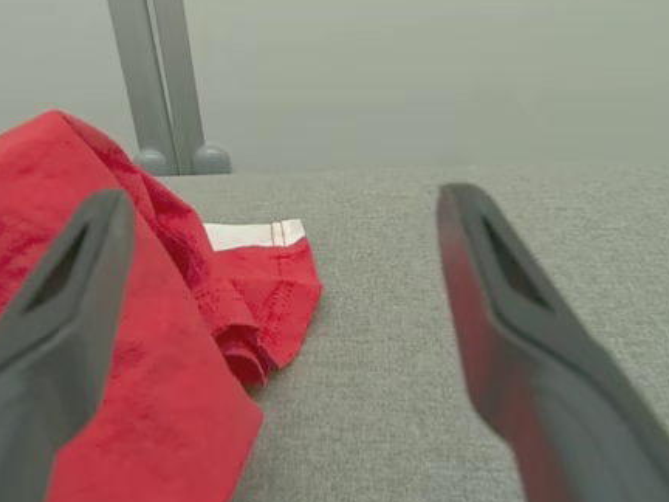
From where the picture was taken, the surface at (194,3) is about 719 mm away.
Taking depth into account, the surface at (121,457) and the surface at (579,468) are 156 mm apart.
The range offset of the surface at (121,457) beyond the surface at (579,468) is 131 mm.
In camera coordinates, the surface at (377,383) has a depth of 301 mm.
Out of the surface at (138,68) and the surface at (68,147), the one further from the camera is the surface at (138,68).
